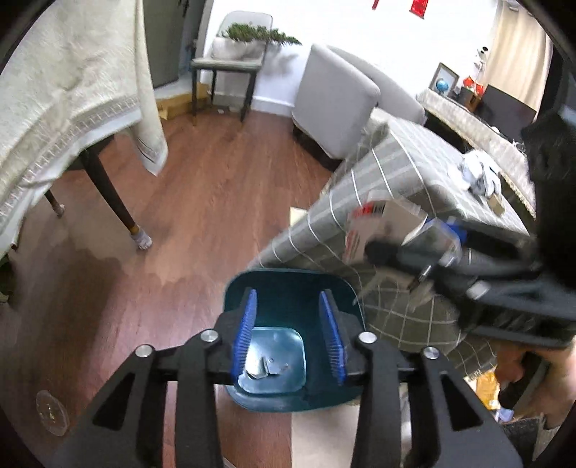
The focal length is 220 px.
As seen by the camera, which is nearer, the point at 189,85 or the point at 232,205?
the point at 232,205

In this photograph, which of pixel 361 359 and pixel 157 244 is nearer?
pixel 361 359

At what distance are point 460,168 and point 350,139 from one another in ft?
2.502

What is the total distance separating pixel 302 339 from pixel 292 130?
4.244 feet

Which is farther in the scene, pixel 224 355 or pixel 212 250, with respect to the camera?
pixel 212 250

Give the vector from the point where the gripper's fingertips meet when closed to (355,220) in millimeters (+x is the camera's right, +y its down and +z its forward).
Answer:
(53, -49, 34)

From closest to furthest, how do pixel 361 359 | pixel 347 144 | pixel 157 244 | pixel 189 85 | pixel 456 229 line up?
pixel 361 359, pixel 456 229, pixel 157 244, pixel 347 144, pixel 189 85

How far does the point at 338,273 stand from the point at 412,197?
0.187 meters

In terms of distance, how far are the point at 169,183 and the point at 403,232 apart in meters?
0.908

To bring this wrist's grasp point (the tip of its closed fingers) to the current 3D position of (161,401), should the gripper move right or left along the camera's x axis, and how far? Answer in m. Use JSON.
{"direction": "left", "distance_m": 0.044}

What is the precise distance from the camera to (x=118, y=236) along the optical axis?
602 millimetres

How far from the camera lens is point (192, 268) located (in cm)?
62.1

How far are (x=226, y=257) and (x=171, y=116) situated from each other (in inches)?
46.46

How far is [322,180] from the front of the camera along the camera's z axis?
3.509 ft

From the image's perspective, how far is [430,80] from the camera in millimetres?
1159

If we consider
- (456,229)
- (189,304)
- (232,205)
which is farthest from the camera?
(232,205)

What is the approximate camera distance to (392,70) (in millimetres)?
1173

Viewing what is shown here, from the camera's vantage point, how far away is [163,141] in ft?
1.298

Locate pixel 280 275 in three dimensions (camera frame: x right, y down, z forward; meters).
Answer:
(-0.009, 0.062, 0.368)

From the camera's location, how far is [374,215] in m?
0.156

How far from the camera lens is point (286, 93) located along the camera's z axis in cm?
141.8

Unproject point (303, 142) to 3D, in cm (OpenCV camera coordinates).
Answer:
(11.0, -60.4, 129.6)

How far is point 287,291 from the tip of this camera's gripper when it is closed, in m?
0.293

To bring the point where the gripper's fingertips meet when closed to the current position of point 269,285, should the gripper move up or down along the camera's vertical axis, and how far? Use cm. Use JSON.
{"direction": "down", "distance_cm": 5.0}

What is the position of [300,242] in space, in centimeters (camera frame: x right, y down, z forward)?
(2.1, 0.6, 32.7)

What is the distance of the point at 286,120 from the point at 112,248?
1.408 m

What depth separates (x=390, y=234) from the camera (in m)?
0.152
